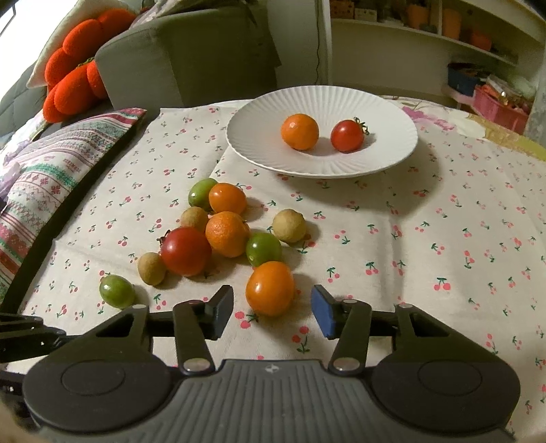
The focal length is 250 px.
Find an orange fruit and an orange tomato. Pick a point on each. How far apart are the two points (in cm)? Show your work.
Orange fruit: at (270, 286), depth ≈ 13.8 cm
Orange tomato: at (224, 196), depth ≈ 21.9 cm
Gap in the image plane ≈ 7.4 cm
Depth gap = 21.9 − 13.8 = 8.1 cm
Distance = √(gap in the image plane² + depth gap²) = √(7.4² + 8.1²) = 11.0 cm
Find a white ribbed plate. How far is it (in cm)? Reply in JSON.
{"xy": [255, 128], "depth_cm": 28.2}
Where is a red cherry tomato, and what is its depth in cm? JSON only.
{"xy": [347, 134], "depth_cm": 24.7}
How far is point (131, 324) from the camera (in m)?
0.078
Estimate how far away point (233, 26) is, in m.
0.492
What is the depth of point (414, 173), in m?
0.251
